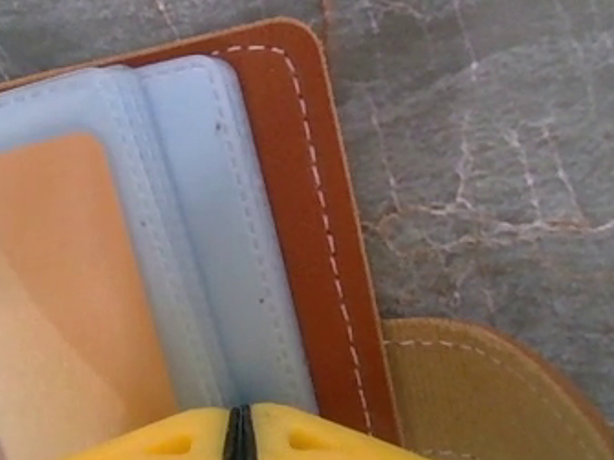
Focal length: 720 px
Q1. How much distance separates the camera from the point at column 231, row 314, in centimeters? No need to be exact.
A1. About 9 centimeters from the camera.

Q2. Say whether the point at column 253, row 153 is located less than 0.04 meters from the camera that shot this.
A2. no

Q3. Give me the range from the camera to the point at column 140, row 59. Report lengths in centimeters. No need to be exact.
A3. It's 9 centimeters away.

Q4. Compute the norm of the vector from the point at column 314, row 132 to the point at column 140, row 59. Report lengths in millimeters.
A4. Around 24 millimeters.

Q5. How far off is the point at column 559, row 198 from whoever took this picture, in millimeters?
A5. Around 92 millimeters.

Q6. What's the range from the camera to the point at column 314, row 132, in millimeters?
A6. Roughly 87 millimeters from the viewpoint.

